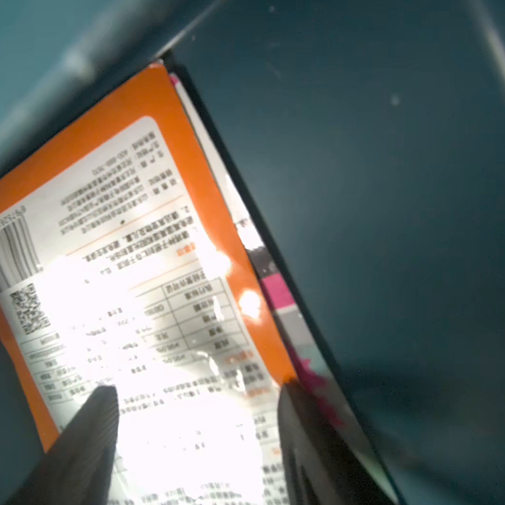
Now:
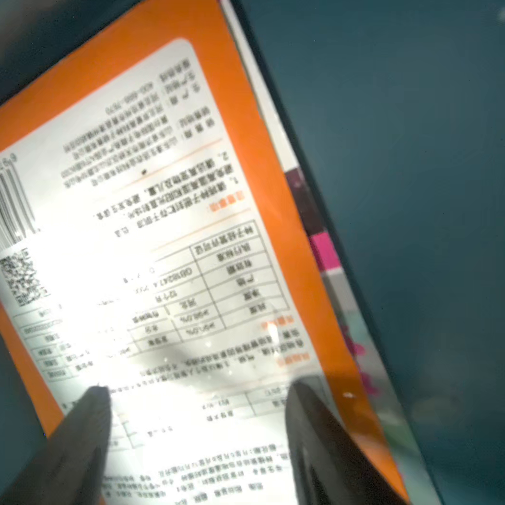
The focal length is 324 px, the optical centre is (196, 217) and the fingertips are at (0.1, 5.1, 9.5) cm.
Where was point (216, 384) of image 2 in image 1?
[190, 413]
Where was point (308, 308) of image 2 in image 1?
[264, 344]
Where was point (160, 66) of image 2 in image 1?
[132, 138]
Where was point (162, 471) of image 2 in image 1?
[144, 496]
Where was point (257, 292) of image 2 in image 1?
[220, 329]
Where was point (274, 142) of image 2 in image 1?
[225, 198]
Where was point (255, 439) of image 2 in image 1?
[223, 473]
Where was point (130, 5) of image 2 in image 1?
[108, 91]
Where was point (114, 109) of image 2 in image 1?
[98, 171]
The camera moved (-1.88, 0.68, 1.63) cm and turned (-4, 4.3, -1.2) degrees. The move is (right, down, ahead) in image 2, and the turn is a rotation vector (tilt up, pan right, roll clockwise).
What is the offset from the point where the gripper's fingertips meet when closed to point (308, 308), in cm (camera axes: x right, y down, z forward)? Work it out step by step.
In image 1: (264, 344)
Lens distortion: small
With the camera's turn undone = (264, 344) rotated by (4, -4.3, 1.2) degrees = (235, 318)
Disparity in x = 235 - 308 = -73 px
Pixels from centre = 235 - 196 = 39 px
Depth = (focal length * move right - pixels from centre * move ahead) / disparity = (324 * (-1.88) - 39 * 1.63) / (-73) = (-609.12 - 63.57) / (-73) = -672.69 / (-73) = 9.2 cm
Right of the camera: about 3.2 cm
Down from the camera: about 2.4 cm
Offset = (right, down, depth) - fingertips = (3.2, 2.4, 9.2) - (0.1, 5.1, 9.5) = (3.1, -2.7, -0.3) cm
Between the fingers? no
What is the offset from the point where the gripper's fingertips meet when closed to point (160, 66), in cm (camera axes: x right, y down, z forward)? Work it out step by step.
In image 1: (132, 138)
Lens distortion: small
With the camera's turn undone = (132, 138) rotated by (4, -4.3, 1.2) degrees = (107, 110)
Disparity in x = 107 - 160 = -53 px
Pixels from centre = 107 - 196 = -89 px
Depth = (focal length * move right - pixels from centre * move ahead) / disparity = (324 * (-1.88) - (-89) * 1.63) / (-53) = (-609.12 - (-145.07)) / (-53) = -464.05 / (-53) = 8.8 cm
Right of the camera: about -1.0 cm
Down from the camera: about -3.8 cm
Offset = (right, down, depth) - fingertips = (-1.0, -3.8, 8.8) - (0.1, 5.1, 9.5) = (-1.1, -8.9, -0.7) cm
Between the fingers? no
